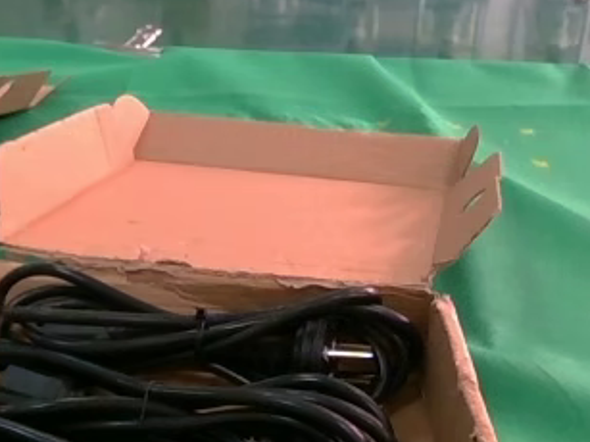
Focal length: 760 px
1. How much distance separates the camera from the surface at (x=423, y=160)?
[A] 49.4 cm
[B] 100.9 cm
A
2. Estimate how far from the lens the surface at (x=210, y=391) is.
[A] 50.2 cm
[B] 29.1 cm
[C] 16.8 cm
[D] 9.7 cm
B
3. Depth to the surface at (x=567, y=193), please.
[A] 15.5 cm
[B] 27.8 cm
[C] 49.9 cm
C
4. Okay, the surface at (x=546, y=410) versus the surface at (x=160, y=150): which one's closer to the camera?
[A] the surface at (x=546, y=410)
[B] the surface at (x=160, y=150)
A
5. Kindly provide the distance between the surface at (x=160, y=369) and the surface at (x=160, y=150).
[A] 24.2 cm
[B] 15.9 cm
A
6. Compute the norm of the vector from the surface at (x=546, y=410) to the surface at (x=423, y=160).
[A] 20.2 cm
[B] 78.5 cm
[C] 39.8 cm
A
7. How far is the surface at (x=539, y=421) away from the surface at (x=210, y=391)?
[A] 42.3 cm
[B] 25.1 cm
[C] 14.8 cm
C
